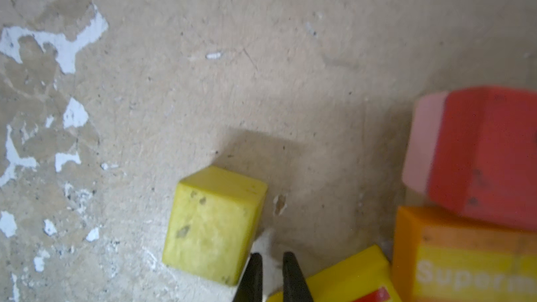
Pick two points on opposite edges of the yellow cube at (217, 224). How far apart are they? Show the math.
Physical size: about 3.1 cm
Edges: (171, 210), (253, 235)
Apparent size = sqrt((253 - 171)^2 + (235 - 210)^2) = 86 px
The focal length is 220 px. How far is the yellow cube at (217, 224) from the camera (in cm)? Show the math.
Depth = focal length * physical size / apparent size = 220 * 3.1 / 86 = 7.9 cm
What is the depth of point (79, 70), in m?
0.112
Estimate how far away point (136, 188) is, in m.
0.112
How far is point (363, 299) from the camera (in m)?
0.089
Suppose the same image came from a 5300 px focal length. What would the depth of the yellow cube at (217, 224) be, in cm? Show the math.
Depth = focal length * physical size / apparent size = 5300 * 3.1 / 86 = 191.0 cm
